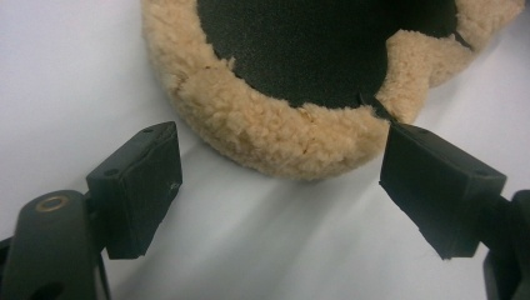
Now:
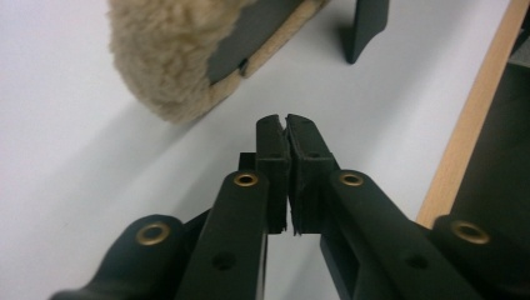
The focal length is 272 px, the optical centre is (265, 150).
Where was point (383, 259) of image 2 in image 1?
on the gripper
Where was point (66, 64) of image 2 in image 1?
[112, 75]
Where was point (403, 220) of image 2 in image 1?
on the gripper
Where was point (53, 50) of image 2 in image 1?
[97, 50]
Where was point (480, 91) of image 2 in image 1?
out of view
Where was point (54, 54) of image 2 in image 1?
[97, 56]
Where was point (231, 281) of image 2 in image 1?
on the gripper
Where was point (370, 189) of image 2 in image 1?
on the gripper
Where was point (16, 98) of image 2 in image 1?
[28, 109]
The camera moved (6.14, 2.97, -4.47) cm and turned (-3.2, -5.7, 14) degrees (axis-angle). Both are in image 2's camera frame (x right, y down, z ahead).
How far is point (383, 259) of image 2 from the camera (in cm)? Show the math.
In image 1: it moves with the camera, so can't triangulate
Estimated depth ~ 5.0 cm
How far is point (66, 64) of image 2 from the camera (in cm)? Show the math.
In image 1: (112, 75)
Lens distortion: small
Corrected for the turn = (112, 75) rotated by (3.2, 5.7, -14) degrees = (129, 98)
Parallax in x = 129 - 66 = 63 px
Pixels from centre = 129 - 265 = -136 px
Depth = (focal length * move right - pixels from centre * move ahead) / parallax = (272 * 6.14 - (-136) * (-4.47)) / 63 = (1670.08 - 607.92) / 63 = 1062.16 / 63 = 16.9 cm
